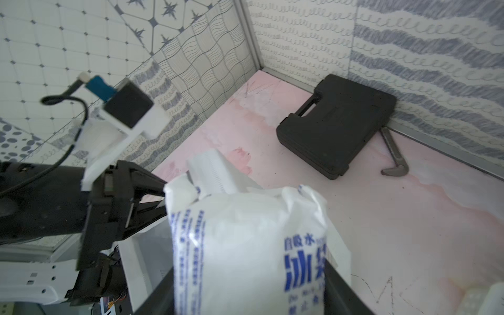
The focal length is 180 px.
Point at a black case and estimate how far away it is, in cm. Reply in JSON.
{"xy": [326, 137], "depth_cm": 41.5}
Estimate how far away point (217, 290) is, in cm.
5.6
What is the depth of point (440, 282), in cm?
29.4
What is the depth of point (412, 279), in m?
0.305
